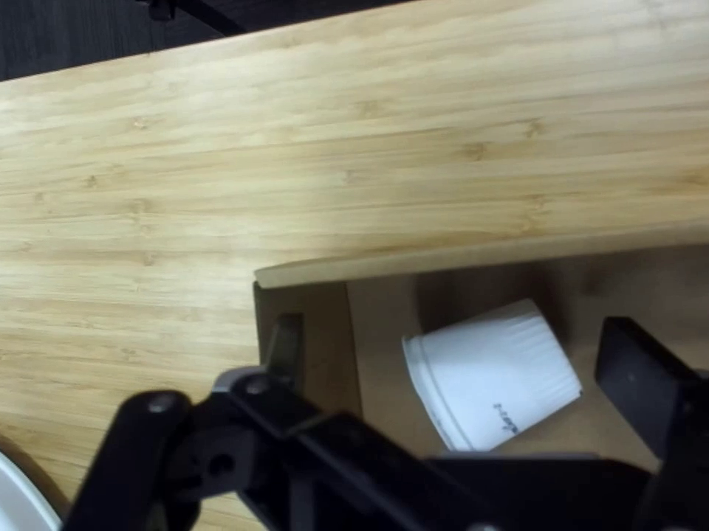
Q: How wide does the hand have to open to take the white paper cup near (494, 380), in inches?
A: 1.8 in, roughly.
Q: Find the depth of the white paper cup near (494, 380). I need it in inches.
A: Roughly 6.6 in.
